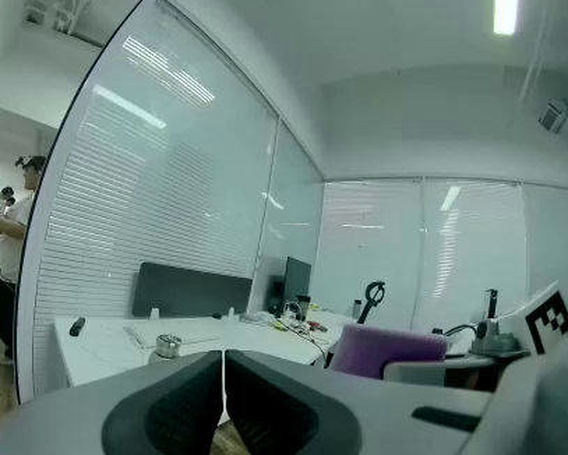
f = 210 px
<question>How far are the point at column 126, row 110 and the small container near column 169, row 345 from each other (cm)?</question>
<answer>89.6 cm</answer>
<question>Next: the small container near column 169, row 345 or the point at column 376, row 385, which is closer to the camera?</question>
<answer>the point at column 376, row 385</answer>
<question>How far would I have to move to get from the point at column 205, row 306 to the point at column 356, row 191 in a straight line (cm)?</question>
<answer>228.4 cm</answer>
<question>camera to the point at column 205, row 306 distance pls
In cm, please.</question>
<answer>100.8 cm</answer>
